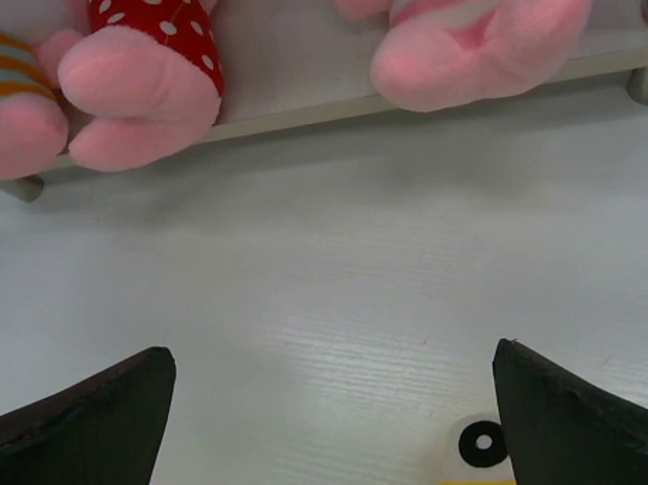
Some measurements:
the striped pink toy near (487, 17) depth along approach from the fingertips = 145mm
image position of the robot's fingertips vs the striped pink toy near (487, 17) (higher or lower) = lower
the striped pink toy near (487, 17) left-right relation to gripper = right
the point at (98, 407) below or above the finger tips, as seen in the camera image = below
